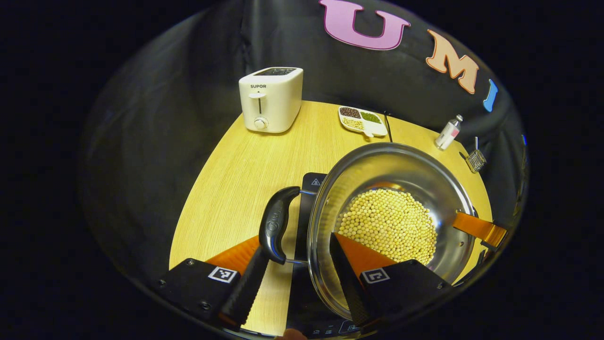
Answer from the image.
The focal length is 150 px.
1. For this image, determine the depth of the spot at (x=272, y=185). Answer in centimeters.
~28.1cm.
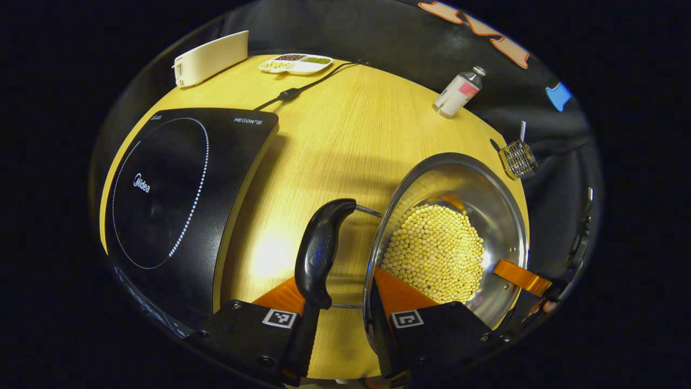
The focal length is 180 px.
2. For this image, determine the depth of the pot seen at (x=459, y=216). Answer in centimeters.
~20.7cm.
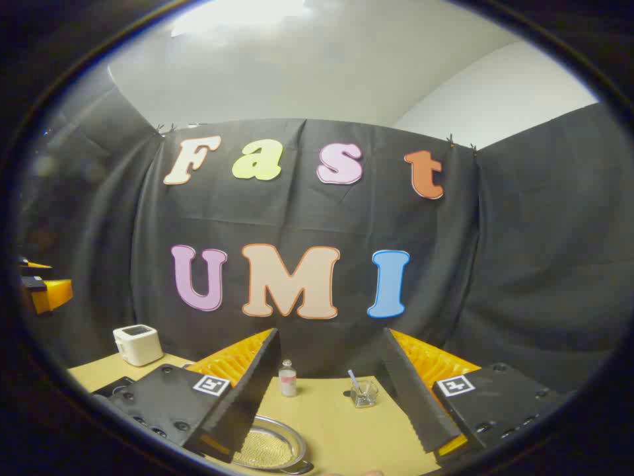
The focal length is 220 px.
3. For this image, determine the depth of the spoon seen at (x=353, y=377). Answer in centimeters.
~51.4cm.
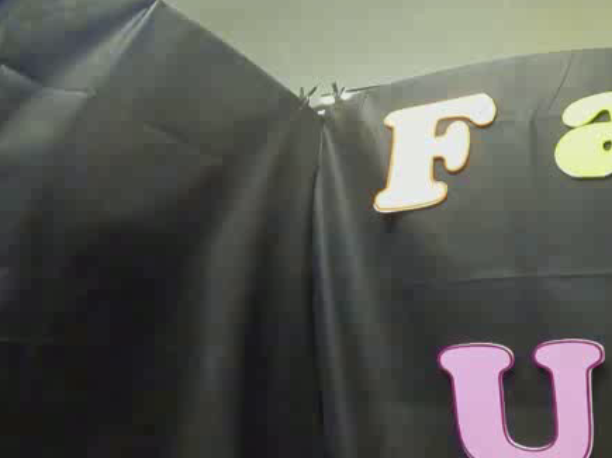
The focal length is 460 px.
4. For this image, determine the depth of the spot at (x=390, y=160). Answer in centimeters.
~118.0cm.
